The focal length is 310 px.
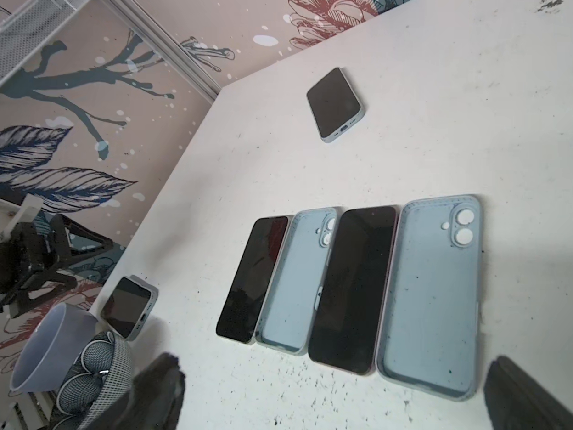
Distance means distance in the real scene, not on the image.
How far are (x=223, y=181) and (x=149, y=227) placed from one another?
0.22 m

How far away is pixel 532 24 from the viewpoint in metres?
0.30

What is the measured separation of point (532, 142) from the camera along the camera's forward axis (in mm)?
241

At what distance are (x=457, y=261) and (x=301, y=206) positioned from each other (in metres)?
0.22

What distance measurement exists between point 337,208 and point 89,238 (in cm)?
35.3

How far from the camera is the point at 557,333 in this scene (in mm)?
180

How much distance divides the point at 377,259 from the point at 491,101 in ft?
0.64

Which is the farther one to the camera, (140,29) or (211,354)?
(140,29)

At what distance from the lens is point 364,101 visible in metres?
0.43

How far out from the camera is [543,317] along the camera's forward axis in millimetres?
188

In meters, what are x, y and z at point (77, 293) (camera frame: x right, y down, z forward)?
(-0.436, 0.154, 0.757)

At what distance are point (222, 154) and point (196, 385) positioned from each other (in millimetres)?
412

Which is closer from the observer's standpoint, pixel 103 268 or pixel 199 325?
pixel 199 325

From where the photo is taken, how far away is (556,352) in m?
0.18

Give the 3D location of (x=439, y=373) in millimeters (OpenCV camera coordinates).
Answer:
(112, 108, 218)

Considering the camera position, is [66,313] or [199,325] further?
[66,313]

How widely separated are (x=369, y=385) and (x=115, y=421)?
0.22 meters

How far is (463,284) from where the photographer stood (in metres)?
0.23

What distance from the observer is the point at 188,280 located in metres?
0.51

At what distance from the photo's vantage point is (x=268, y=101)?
25.55 inches

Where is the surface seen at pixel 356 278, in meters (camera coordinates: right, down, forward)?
(0.070, 0.057, 0.296)

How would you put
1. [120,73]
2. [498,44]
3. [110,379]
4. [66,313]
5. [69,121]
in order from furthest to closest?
1. [120,73]
2. [69,121]
3. [66,313]
4. [110,379]
5. [498,44]

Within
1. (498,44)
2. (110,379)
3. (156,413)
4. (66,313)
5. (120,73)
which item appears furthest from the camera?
(120,73)
